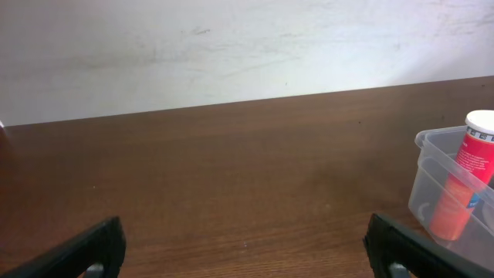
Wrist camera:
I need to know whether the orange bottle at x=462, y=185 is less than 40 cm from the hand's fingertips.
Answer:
Yes.
